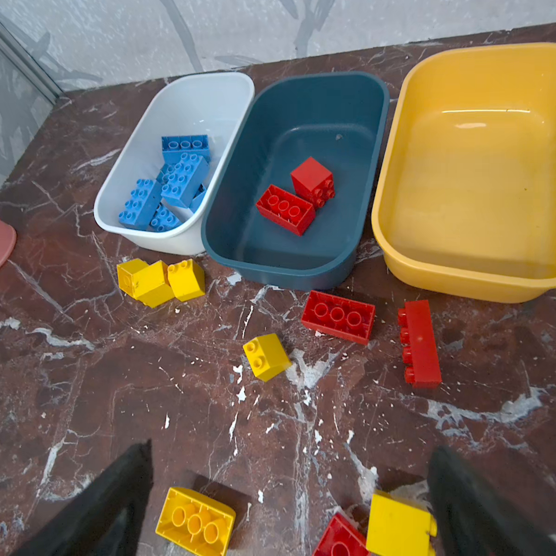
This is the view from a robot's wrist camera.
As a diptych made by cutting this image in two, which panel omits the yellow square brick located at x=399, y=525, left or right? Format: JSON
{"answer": "left"}

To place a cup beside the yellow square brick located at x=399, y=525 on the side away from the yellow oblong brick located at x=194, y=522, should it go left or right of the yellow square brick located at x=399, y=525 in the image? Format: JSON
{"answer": "right"}

